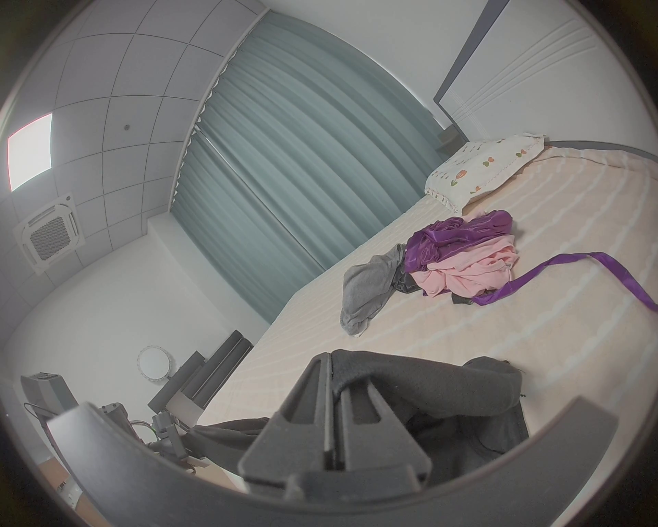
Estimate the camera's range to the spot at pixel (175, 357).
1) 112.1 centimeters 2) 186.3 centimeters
2
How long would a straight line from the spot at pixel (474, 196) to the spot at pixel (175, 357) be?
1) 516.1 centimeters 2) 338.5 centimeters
2
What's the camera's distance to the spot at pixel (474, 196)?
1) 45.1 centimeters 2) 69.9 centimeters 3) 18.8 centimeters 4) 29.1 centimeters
1
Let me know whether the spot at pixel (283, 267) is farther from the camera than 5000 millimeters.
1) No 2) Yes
1
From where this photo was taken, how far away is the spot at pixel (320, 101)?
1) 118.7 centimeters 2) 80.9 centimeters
1
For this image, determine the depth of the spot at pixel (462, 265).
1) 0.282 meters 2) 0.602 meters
1
